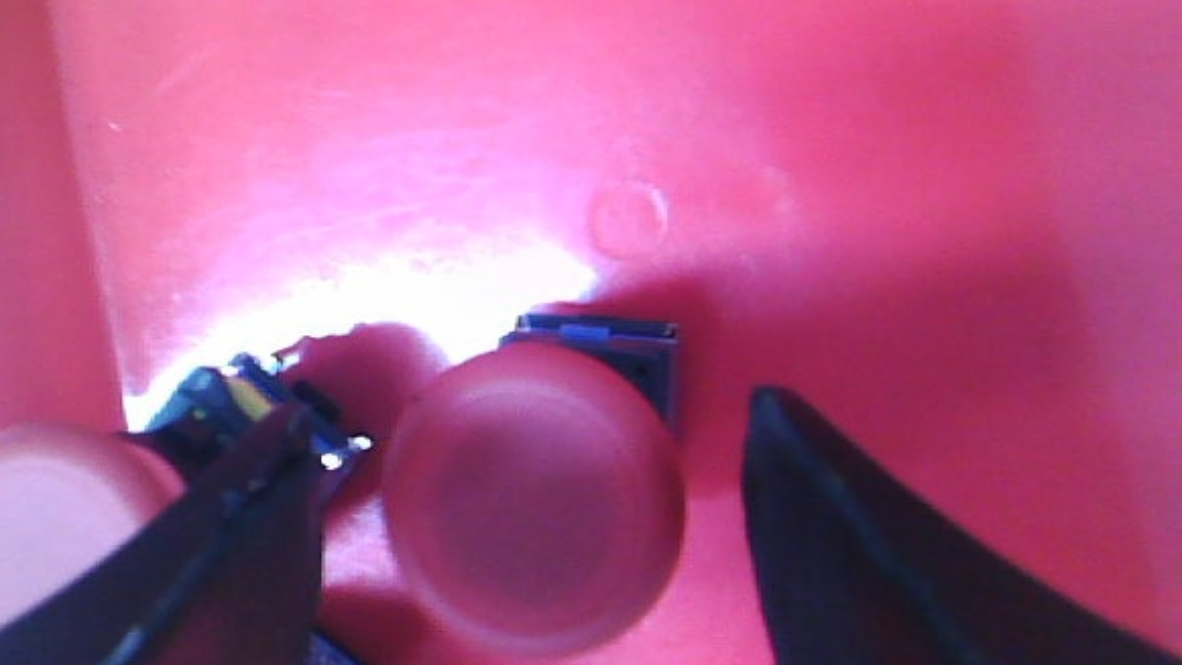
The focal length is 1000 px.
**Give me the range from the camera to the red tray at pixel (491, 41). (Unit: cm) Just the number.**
20.3

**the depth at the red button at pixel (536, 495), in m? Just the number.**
0.121

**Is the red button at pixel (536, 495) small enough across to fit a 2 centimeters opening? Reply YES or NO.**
NO.

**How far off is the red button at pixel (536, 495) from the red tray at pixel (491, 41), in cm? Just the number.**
10.7

